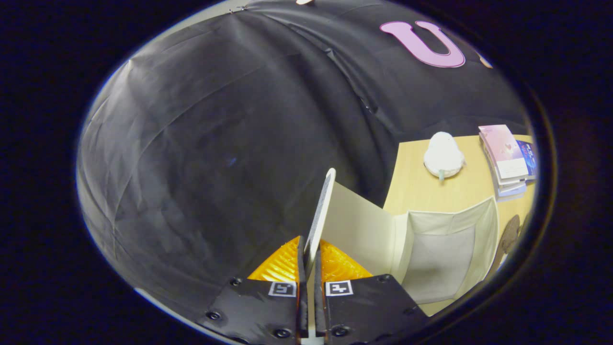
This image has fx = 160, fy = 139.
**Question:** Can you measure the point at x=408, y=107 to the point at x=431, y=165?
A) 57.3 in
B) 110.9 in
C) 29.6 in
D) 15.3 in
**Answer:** D) 15.3 in

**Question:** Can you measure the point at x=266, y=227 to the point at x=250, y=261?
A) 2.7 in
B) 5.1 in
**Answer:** B) 5.1 in

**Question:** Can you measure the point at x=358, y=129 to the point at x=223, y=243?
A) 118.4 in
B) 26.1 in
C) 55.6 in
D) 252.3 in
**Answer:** B) 26.1 in

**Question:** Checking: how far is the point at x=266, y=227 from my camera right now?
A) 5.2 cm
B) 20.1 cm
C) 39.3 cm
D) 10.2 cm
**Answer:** C) 39.3 cm

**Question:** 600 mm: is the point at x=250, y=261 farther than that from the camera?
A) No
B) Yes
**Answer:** A) No

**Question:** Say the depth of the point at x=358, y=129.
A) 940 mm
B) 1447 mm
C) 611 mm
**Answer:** C) 611 mm

